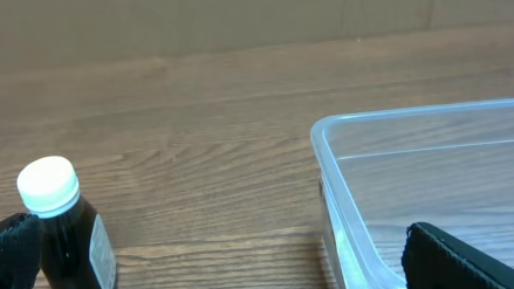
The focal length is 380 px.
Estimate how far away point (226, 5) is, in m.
0.576
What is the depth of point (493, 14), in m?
0.612
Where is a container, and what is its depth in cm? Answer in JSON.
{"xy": [466, 157], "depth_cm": 27.7}
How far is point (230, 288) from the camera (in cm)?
26.0
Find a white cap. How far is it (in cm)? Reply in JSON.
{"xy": [47, 178], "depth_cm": 20.9}
